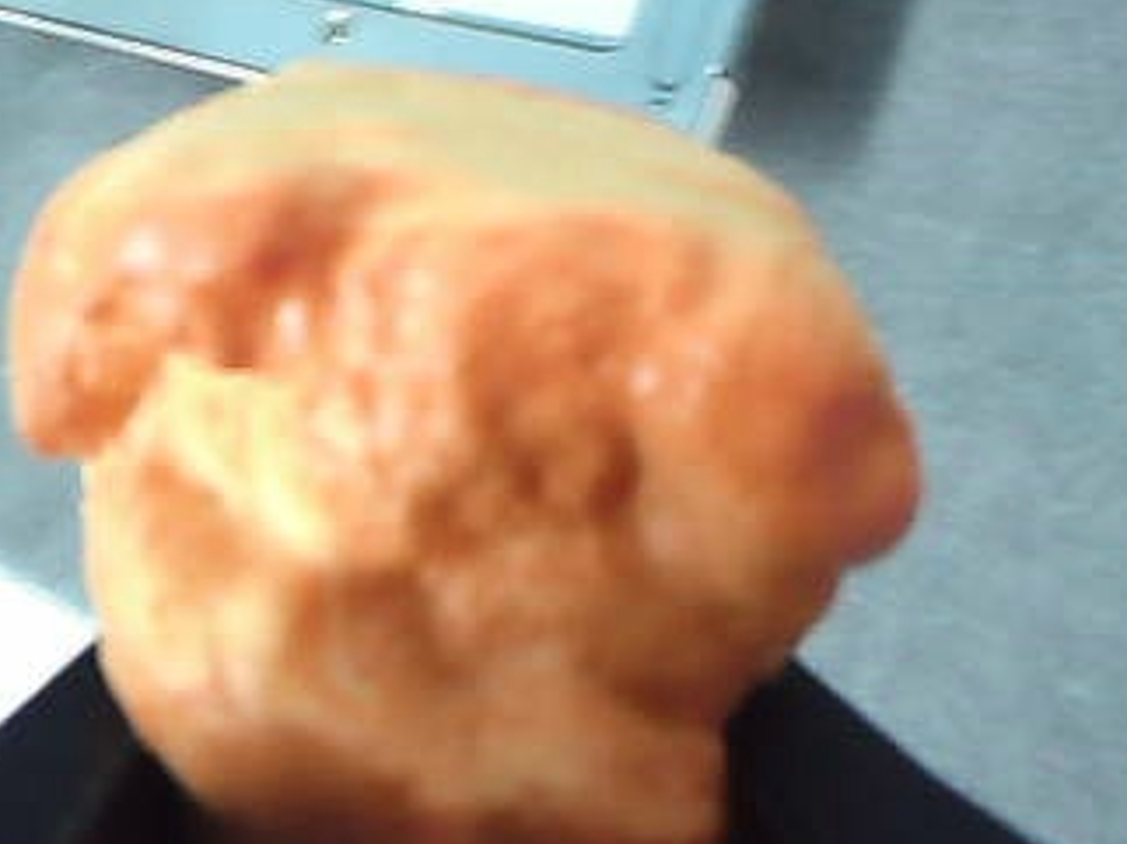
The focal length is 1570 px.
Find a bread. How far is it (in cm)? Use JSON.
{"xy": [449, 495], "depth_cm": 7.6}
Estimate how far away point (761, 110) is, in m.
0.31
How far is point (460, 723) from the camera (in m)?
0.08
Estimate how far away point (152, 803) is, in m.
0.09
